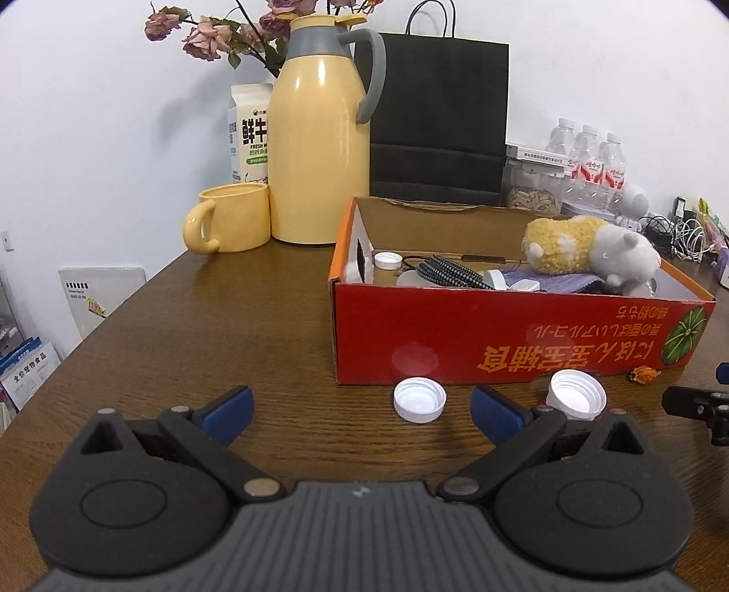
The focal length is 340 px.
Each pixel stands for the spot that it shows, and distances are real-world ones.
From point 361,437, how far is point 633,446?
0.445ft

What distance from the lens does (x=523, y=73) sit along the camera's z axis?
50.1cm

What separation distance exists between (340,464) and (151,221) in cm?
79.7

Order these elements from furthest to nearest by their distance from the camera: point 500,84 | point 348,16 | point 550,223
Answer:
point 500,84
point 348,16
point 550,223

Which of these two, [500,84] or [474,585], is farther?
[500,84]

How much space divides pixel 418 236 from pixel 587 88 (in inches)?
22.09

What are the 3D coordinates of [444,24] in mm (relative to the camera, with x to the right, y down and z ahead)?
(156, -530, 470)

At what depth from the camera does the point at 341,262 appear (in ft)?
0.639

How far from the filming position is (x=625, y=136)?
52.1cm

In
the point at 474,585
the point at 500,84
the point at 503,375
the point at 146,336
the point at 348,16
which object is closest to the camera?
the point at 474,585

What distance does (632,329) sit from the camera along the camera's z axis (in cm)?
18.3

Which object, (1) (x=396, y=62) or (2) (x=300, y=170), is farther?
(1) (x=396, y=62)

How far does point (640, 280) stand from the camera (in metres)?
0.216

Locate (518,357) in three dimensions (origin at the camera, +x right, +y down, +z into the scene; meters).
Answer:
(0.096, 0.033, 0.193)

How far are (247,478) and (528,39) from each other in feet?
2.537

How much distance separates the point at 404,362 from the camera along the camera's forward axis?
0.195 metres

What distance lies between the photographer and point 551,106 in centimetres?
52.5

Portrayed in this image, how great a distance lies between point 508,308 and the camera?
174 millimetres

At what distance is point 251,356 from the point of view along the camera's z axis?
0.234 meters

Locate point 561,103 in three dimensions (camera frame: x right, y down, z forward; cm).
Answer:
(40.5, -41.0, 51.7)

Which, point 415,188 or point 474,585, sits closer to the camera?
point 474,585

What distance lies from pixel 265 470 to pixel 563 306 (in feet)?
0.610

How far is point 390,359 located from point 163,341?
0.186m
